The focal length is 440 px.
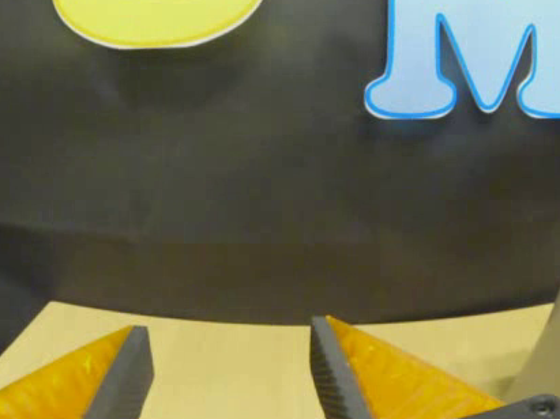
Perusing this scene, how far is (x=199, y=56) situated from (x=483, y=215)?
1.560 feet

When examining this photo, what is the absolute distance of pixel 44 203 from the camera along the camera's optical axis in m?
0.576

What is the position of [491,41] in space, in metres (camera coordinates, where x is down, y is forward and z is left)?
(-0.231, 0.481, -0.284)

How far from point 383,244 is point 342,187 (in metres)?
0.120

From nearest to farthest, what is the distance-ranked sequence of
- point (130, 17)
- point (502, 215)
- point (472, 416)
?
point (472, 416), point (130, 17), point (502, 215)

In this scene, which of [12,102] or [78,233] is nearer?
[12,102]

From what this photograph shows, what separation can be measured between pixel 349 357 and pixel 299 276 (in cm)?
50.5

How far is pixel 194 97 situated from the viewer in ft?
1.704

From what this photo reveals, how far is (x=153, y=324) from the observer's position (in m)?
0.665

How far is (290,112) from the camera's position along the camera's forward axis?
0.534 meters

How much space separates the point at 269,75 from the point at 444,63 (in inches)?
9.06

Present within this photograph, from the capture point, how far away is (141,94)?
51.4 cm

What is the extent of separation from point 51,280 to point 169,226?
0.250 metres

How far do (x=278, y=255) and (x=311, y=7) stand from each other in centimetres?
38.1

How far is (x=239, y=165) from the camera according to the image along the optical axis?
560mm

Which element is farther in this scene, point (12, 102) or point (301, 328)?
point (301, 328)

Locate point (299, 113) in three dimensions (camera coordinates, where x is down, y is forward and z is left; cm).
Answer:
(-13.6, 53.5, -2.5)

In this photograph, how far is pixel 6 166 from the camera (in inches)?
21.60

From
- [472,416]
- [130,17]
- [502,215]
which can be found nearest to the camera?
[472,416]

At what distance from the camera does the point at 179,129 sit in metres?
0.536

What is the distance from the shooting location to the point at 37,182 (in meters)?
0.561

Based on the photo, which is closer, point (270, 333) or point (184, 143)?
point (184, 143)

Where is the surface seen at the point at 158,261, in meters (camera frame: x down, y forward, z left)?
(0.091, 0.621, 0.175)
